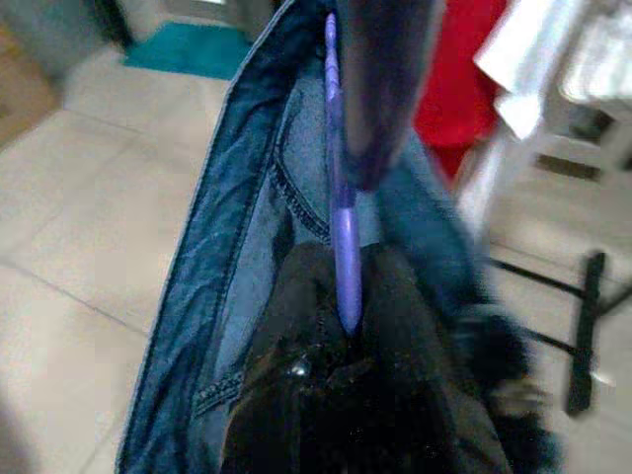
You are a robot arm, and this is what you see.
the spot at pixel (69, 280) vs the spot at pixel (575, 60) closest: spot at pixel (575, 60)
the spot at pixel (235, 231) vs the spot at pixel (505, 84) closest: spot at pixel (235, 231)
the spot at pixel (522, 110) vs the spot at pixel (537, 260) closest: spot at pixel (522, 110)
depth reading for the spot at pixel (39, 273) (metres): 0.974
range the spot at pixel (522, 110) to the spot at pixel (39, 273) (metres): 1.073
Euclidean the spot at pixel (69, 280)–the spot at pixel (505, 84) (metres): 0.987
